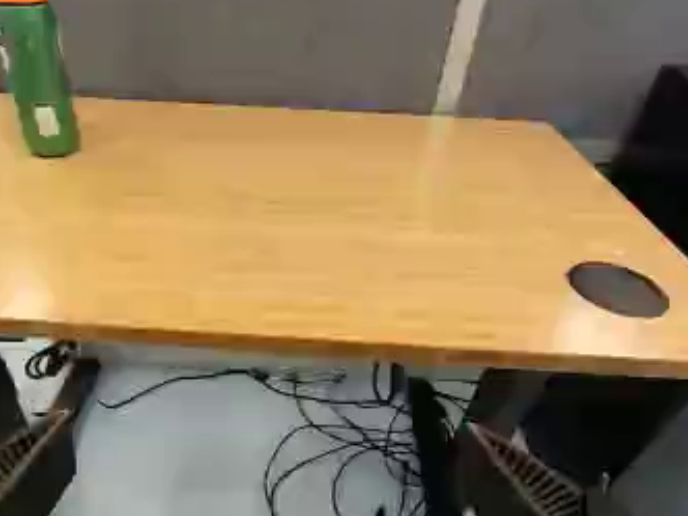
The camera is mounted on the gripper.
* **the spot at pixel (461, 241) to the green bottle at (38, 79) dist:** 0.565 m
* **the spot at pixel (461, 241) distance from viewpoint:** 0.606 m
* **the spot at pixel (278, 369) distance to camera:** 1.268 m
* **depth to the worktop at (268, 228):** 0.580 m
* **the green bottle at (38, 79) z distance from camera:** 0.611 m
